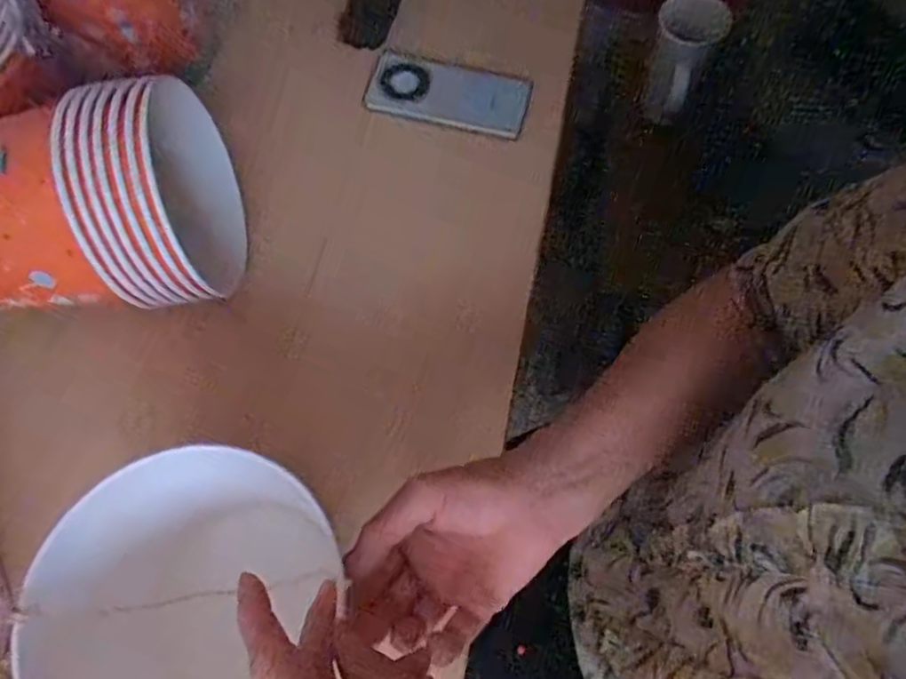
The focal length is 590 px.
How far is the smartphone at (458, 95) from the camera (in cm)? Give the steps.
Edge pixels: (370, 79), (526, 112)
Physical size parallel to the image plane ≈ 16.6 cm
Size in pixels = √((526 − 370)² + (112 − 79)²) = 159 px
Depth = focal length × physical size / size in pixels = 590 × 16.6 / 159 = 61.6 cm
